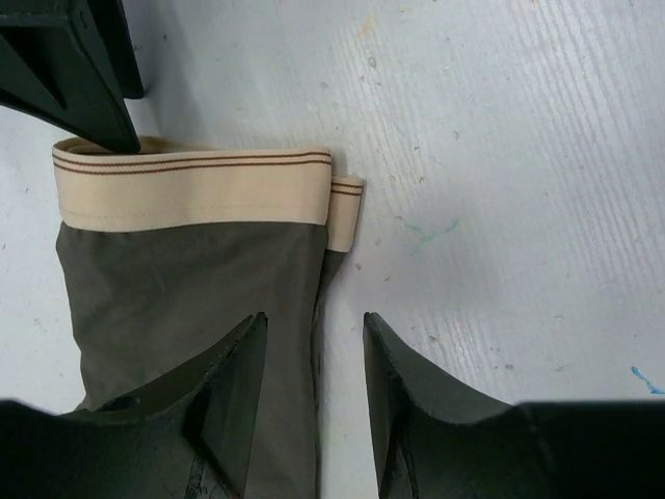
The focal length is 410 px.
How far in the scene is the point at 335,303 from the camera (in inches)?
8.27

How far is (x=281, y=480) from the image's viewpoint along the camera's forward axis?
0.234m

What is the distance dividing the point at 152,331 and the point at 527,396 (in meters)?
0.211

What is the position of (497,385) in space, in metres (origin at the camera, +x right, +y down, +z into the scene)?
(0.074, 0.062, 0.190)

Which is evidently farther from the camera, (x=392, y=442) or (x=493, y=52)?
(x=493, y=52)

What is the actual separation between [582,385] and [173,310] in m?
0.216

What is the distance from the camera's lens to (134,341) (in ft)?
0.831

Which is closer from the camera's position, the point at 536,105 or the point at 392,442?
the point at 392,442

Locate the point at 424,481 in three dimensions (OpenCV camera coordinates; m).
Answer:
(0.013, 0.034, 0.059)

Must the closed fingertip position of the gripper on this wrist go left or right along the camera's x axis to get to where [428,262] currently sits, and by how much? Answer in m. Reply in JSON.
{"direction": "right", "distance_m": 0.050}

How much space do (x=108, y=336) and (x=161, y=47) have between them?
177 millimetres

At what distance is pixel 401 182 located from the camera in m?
0.187

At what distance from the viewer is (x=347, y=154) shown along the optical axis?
0.193 metres

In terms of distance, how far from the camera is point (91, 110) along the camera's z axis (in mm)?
172

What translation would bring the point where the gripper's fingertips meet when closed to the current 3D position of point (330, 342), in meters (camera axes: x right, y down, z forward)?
(0.004, 0.023, 0.067)

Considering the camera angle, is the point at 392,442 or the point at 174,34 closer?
the point at 392,442

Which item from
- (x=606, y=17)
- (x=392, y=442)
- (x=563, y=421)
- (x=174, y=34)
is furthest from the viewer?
(x=174, y=34)

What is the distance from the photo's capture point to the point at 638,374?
0.554 ft

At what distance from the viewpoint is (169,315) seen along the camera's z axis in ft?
0.785

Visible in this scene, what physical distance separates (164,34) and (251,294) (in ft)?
0.480

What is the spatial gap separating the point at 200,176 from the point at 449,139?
0.376ft

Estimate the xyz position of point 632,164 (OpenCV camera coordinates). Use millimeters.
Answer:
(114, -34, 156)

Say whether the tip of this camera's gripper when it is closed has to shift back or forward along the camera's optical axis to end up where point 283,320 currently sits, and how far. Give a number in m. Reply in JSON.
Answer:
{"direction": "forward", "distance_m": 0.065}

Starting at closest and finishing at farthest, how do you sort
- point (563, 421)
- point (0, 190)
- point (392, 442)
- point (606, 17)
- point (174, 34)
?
1. point (563, 421)
2. point (392, 442)
3. point (606, 17)
4. point (174, 34)
5. point (0, 190)

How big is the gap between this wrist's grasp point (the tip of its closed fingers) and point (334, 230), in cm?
6.1

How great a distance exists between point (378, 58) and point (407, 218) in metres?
0.073

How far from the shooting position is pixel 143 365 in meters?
0.258
